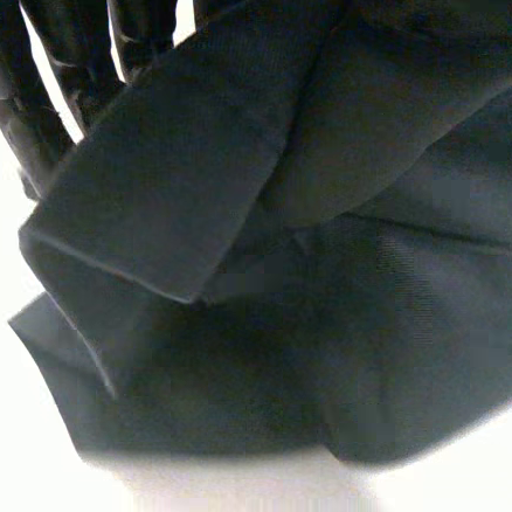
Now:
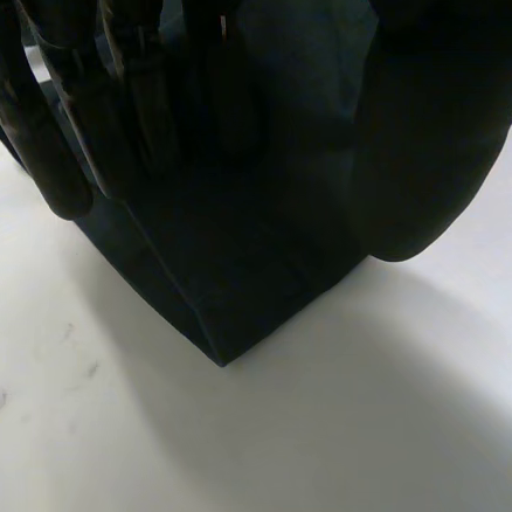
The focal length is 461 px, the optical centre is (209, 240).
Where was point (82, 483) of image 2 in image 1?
out of view
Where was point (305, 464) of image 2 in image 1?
out of view
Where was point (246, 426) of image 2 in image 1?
out of view
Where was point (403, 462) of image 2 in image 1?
out of view
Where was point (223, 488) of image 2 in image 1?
out of view
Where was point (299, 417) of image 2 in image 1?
out of view
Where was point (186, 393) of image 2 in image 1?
out of view
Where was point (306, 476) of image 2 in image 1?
out of view
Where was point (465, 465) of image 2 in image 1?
out of view
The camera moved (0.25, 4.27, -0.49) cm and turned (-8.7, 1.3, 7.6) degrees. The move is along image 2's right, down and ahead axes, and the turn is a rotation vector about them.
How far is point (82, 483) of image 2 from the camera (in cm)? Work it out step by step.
Same point in image 1: out of view, so can't triangulate
Depth by eye ≈ 13.4 cm
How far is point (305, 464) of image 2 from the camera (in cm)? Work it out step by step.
Same point in image 1: out of view, so can't triangulate
Depth by eye ≈ 11.6 cm
